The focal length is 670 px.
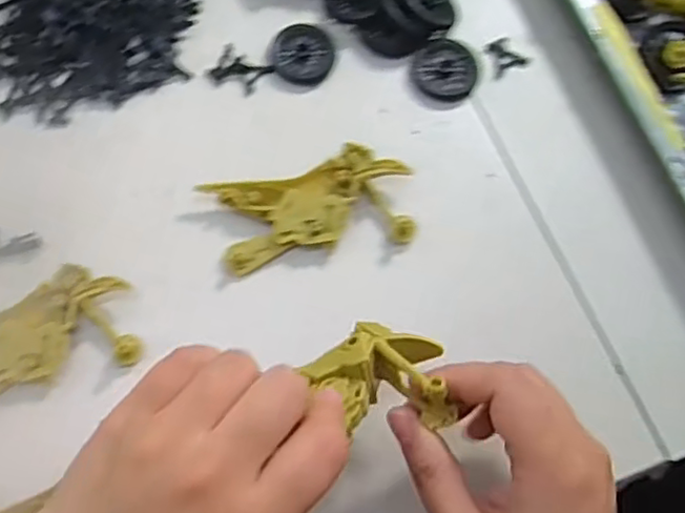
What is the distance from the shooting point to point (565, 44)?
1.251 feet

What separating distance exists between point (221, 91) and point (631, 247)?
0.23 metres

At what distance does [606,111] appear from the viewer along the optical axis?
368mm

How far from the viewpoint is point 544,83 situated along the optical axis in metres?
0.38

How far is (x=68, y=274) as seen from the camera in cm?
31.3

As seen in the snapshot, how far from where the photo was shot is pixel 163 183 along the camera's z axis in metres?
0.34

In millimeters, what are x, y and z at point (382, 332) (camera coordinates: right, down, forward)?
(16, 32, 290)

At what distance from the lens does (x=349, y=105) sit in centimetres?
36.5

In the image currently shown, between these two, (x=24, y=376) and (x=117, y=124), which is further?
(x=117, y=124)

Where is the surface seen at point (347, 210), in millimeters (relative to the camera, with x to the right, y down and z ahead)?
(2, -23, 336)

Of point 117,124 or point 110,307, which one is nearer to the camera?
point 110,307

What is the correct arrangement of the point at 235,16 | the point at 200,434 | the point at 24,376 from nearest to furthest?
the point at 200,434 < the point at 24,376 < the point at 235,16

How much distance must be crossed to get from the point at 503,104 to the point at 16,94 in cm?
26.9

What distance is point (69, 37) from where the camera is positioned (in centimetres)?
34.9

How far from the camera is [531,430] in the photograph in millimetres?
243

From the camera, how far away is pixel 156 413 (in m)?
0.22

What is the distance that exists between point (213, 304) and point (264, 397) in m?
0.12

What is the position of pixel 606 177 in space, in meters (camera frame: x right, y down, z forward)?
(0.136, -0.042, 0.360)

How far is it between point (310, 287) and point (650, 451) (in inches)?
6.76

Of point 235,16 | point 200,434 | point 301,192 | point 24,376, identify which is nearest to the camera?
point 200,434

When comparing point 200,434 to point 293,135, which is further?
point 293,135

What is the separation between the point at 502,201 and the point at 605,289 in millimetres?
65

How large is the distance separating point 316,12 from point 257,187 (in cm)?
11.7
